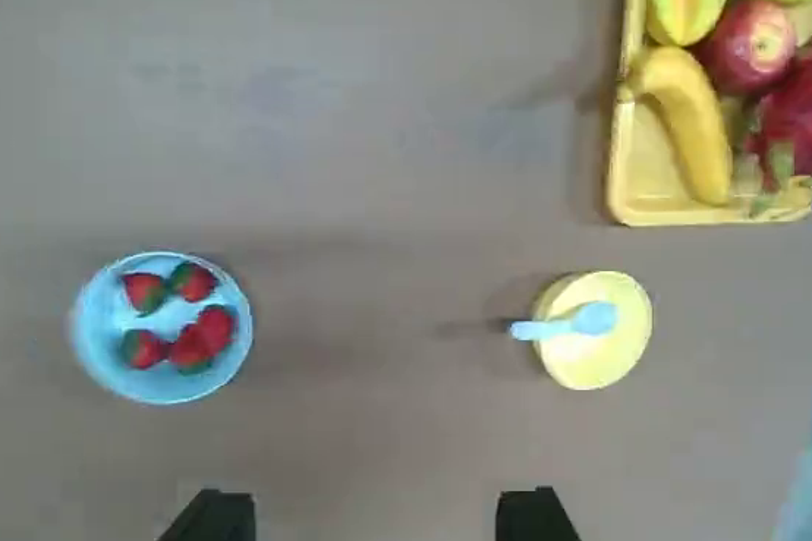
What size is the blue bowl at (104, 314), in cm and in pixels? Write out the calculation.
Physical size ≈ 12.7 cm
Edges: (71, 328), (252, 328)
Size in pixels = 252 - 71 = 181 px
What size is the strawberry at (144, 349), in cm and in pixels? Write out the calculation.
Physical size ≈ 3.0 cm
Edges: (144, 330), (144, 368)
Size in pixels = 368 - 330 = 38 px
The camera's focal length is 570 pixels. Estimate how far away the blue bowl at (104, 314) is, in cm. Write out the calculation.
Depth = focal length * physical size / size in pixels = 570 * 12.7 / 181 = 40.0 cm
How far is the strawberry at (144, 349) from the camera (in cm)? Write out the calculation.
Depth = focal length * physical size / size in pixels = 570 * 3.0 / 38 = 45.0 cm
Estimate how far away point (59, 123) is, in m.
0.405
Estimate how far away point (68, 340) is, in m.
0.447
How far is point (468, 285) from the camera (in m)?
0.540
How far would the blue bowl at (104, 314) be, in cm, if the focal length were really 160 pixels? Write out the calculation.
Depth = focal length * physical size / size in pixels = 160 * 12.7 / 181 = 11.2 cm
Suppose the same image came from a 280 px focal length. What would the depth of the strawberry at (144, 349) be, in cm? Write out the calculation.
Depth = focal length * physical size / size in pixels = 280 * 3.0 / 38 = 22.1 cm
